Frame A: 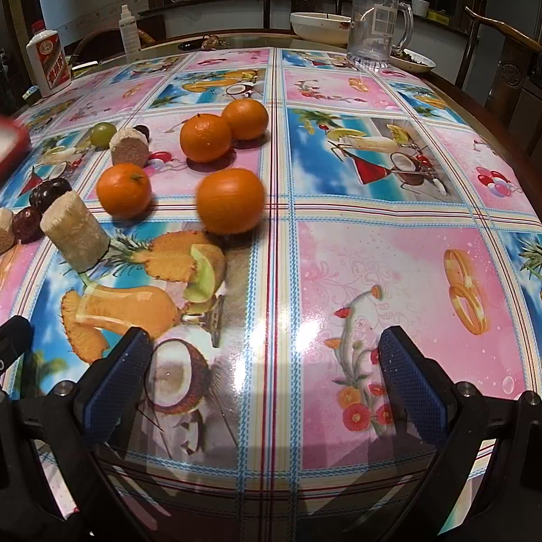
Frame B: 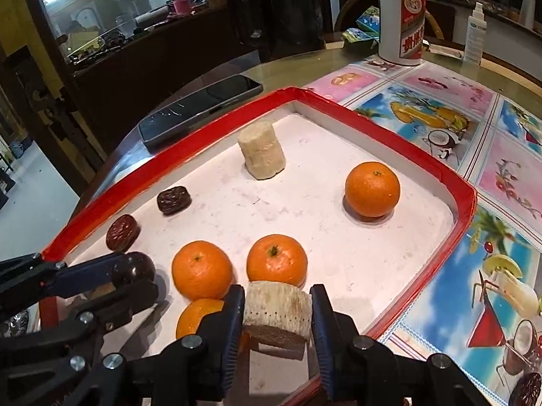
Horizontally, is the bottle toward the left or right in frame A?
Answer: left
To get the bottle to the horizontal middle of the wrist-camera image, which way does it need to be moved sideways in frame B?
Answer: left
